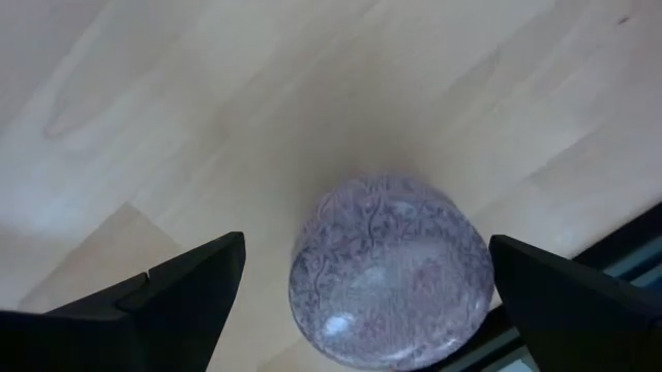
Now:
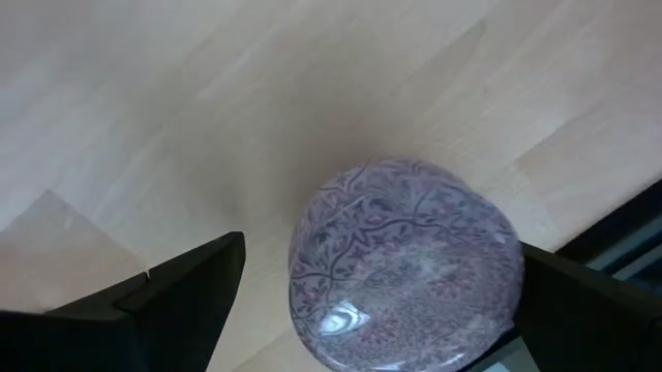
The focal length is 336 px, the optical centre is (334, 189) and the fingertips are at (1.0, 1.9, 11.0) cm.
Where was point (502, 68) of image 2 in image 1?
[515, 93]
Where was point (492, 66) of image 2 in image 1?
[506, 91]
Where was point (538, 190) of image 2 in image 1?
[552, 202]
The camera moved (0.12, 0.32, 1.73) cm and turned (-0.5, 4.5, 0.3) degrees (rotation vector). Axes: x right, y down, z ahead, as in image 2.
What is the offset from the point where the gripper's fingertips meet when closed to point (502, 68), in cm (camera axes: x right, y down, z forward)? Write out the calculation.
Match in image 1: (515, 93)
Lens distortion: small
Without the rotation = (515, 93) rotated by (0.5, -4.5, -0.3) degrees = (482, 93)
Parallax in y = 93 - 68 = 25 px
Pixels from centre = 93 - 189 = -96 px
Depth = (focal length · move down - pixels from centre · move ahead) / parallax = (336 · 0.32 - (-96) · 1.73) / 25 = (107.52 - (-166.08)) / 25 = 273.6 / 25 = 10.9 cm
Right of the camera = (x - centre x) · depth / focal length = (502 - 334) · 10.9 / 336 = 5.5 cm
Down from the camera = (y - centre y) · depth / focal length = (68 - 189) · 10.9 / 336 = -3.9 cm
Offset = (right, down, depth) - fingertips = (5.5, -3.9, 10.9) - (1.0, 1.9, 11.0) = (4.5, -5.8, -0.1) cm
Is that point where the fingertips would close? no
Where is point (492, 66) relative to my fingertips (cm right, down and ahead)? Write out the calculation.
Match in image 1: (506, 91)
Lens distortion: small
Without the rotation = (506, 91) rotated by (0.5, -4.5, -0.3) degrees = (474, 91)
Parallax in y = 91 - 66 = 25 px
Pixels from centre = 91 - 189 = -98 px
Depth = (focal length · move down - pixels from centre · move ahead) / parallax = (336 · 0.32 - (-98) · 1.73) / 25 = (107.52 - (-169.54)) / 25 = 277.06 / 25 = 11.1 cm
Right of the camera = (x - centre x) · depth / focal length = (492 - 334) · 11.1 / 336 = 5.2 cm
Down from the camera = (y - centre y) · depth / focal length = (66 - 189) · 11.1 / 336 = -4.1 cm
Offset = (right, down, depth) - fingertips = (5.2, -4.1, 11.1) - (1.0, 1.9, 11.0) = (4.2, -6.0, 0.1) cm
Is that point where the fingertips would close? no
